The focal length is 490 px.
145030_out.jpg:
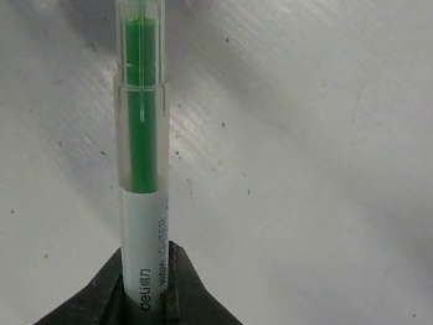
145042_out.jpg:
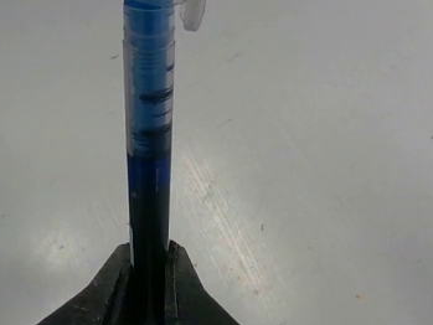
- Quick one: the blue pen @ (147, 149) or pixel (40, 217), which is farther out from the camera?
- pixel (40, 217)
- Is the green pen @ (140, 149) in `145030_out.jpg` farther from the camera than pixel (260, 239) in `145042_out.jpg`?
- no
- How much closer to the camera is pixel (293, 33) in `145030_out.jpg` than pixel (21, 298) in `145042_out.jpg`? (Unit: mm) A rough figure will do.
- 214 millimetres
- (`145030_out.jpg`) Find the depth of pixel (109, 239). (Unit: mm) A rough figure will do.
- 304 millimetres
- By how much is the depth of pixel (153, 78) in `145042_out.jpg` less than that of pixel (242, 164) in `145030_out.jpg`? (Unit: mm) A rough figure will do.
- 183 millimetres
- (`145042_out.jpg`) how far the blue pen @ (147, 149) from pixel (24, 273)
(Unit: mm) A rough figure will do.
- 443 millimetres
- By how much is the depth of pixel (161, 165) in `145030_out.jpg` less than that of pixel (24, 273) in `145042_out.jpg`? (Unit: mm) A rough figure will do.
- 394 millimetres
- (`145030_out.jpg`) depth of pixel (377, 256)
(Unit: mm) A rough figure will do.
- 261 millimetres
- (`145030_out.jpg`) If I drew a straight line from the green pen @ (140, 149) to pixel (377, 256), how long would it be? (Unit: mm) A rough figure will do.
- 206 millimetres
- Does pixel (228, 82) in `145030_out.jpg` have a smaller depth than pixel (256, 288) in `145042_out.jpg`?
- yes
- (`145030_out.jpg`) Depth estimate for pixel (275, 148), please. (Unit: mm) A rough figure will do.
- 269 millimetres
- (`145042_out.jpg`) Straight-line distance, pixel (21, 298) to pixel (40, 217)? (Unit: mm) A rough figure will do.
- 88 millimetres
